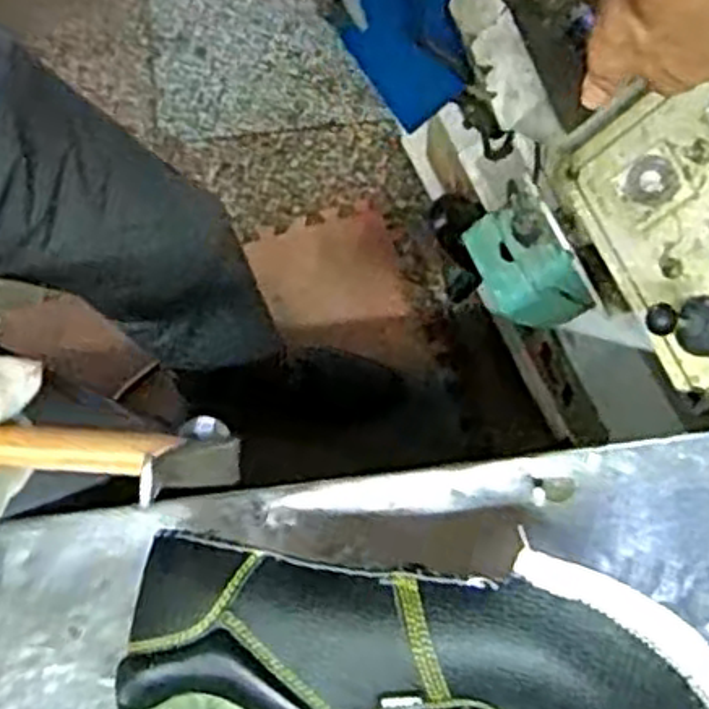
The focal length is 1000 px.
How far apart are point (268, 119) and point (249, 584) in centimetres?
114.6

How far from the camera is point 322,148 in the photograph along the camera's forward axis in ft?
4.906

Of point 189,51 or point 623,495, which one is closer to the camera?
point 623,495

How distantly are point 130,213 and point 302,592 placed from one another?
358 mm

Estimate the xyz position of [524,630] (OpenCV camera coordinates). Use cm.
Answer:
(7.8, 12.6, 44.4)

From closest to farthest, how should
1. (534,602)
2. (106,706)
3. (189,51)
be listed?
(534,602) < (106,706) < (189,51)

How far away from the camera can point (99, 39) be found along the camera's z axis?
5.243 feet

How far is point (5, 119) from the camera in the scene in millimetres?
598

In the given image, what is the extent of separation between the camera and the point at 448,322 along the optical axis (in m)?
1.365

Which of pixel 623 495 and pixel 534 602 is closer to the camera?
pixel 534 602

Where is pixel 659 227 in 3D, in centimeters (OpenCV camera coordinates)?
(22.0, -9.1, 70.9)

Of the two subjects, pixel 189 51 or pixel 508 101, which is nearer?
pixel 508 101

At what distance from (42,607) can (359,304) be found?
876mm

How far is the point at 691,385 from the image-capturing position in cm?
68.8

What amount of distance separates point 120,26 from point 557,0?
115.8cm

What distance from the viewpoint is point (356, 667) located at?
18.08 inches

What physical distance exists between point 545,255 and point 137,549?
364 mm

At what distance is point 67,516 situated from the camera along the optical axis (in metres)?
0.572

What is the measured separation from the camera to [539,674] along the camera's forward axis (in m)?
0.443

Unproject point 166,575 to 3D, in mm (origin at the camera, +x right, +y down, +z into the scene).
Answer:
(-92, 108, 489)

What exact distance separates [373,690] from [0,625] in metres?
0.223

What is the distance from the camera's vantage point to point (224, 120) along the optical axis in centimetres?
152.3

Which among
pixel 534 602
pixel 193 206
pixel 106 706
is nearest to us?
pixel 534 602
